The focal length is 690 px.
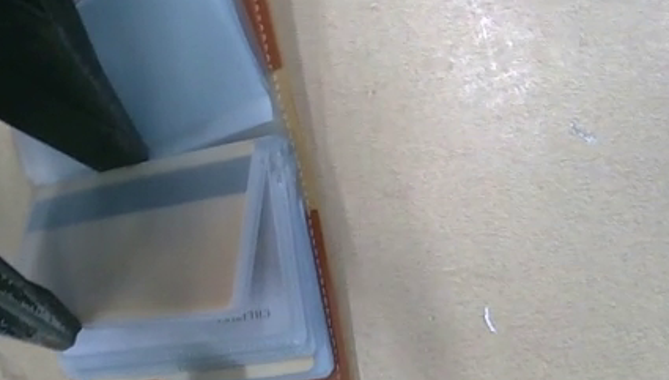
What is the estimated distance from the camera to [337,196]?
0.709 feet

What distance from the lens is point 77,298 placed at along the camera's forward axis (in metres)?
0.197

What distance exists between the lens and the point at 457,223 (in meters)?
0.204

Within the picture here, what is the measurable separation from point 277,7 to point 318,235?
0.253 feet

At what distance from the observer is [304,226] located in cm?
20.7

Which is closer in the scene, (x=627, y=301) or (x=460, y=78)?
(x=627, y=301)

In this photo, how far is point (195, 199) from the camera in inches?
7.90

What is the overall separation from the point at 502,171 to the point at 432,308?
44 mm

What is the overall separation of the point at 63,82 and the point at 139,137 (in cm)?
3.1

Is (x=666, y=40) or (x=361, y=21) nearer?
(x=666, y=40)

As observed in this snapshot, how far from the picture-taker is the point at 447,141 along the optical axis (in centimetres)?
20.8

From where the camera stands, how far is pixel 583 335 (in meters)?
0.189

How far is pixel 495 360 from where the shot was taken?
7.67 inches

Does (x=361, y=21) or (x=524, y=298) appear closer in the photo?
(x=524, y=298)

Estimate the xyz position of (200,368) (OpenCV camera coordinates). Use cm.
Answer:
(-4.1, 5.4, 20.1)

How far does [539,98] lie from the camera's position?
0.202m

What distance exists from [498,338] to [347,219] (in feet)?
0.185

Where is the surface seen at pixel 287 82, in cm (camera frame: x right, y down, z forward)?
(-1.6, -3.4, 22.7)

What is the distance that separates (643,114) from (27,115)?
17.3 centimetres

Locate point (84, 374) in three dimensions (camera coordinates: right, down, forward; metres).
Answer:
(-0.080, 0.059, 0.207)
